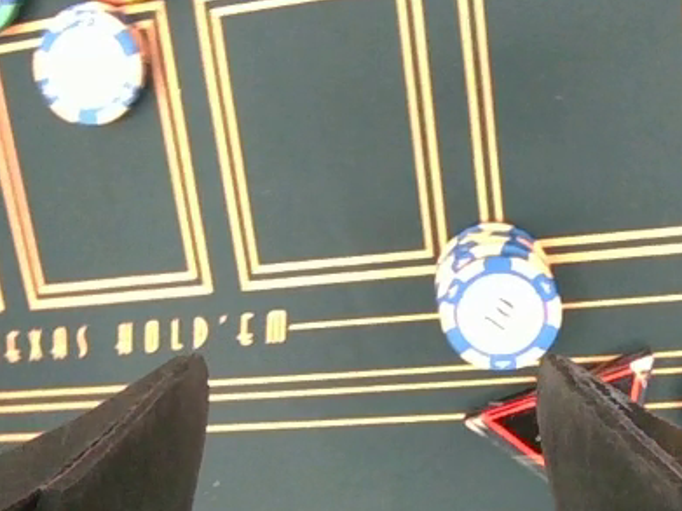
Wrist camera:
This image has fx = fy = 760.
Camera-to-spot at (421, 246) range?
Answer:
27.3 cm
Camera-to-spot at (297, 27) range?
Answer:
26.7 cm
Camera-to-spot at (456, 344) range?
Answer:
25.8 cm
